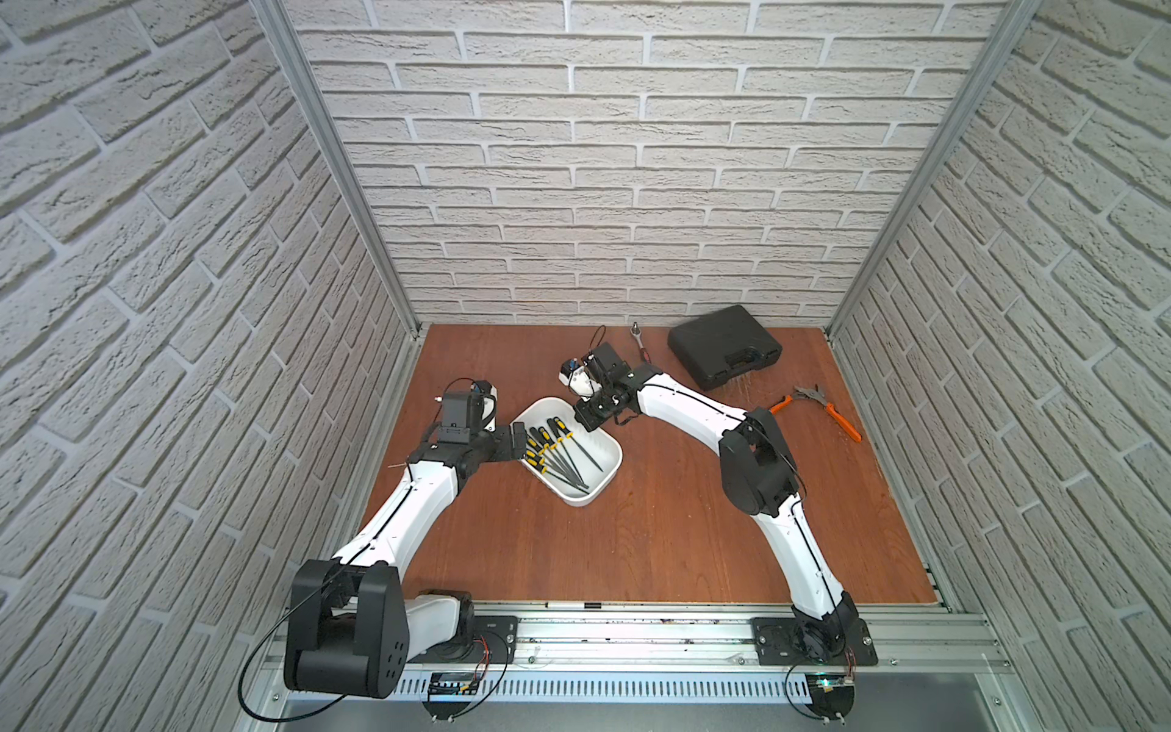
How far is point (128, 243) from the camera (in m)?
0.503
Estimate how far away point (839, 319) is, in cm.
121.3
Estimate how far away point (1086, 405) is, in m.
0.612
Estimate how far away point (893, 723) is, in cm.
110.7
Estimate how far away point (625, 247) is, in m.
1.081
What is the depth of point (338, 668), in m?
0.408
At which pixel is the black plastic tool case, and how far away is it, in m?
(715, 349), 1.139 m
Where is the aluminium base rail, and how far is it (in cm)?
(638, 657), 75.2 cm
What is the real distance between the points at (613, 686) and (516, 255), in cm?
91.1
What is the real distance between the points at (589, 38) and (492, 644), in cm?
103.7
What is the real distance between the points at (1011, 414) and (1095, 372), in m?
0.143
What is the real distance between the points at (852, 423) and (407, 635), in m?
0.996
